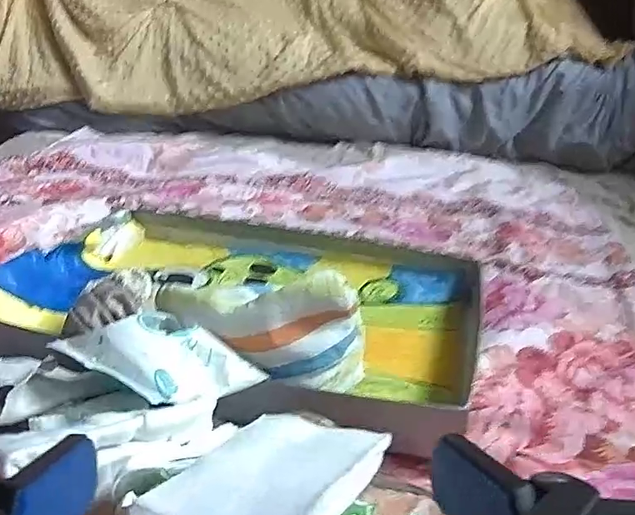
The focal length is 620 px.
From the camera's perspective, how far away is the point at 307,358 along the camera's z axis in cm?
28.3

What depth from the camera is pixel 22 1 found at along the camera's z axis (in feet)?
3.683

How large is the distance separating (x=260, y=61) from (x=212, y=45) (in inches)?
4.26

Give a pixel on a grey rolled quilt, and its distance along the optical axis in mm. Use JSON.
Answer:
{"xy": [522, 112], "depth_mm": 1220}

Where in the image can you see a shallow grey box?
(472, 329)

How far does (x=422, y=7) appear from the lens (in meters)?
1.233

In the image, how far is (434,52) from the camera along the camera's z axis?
47.32 inches

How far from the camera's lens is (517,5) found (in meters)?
1.214

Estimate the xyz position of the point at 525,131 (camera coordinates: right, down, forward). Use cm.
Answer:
(42.6, -26.7, 121.8)

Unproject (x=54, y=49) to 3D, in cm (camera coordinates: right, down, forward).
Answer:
(-52.2, -43.8, 114.2)

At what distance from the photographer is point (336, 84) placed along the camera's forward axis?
47.24 inches

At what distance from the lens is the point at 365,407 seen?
10.45 inches

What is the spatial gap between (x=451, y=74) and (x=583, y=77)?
0.958 feet

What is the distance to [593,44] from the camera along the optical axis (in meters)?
1.200

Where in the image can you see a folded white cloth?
(264, 495)
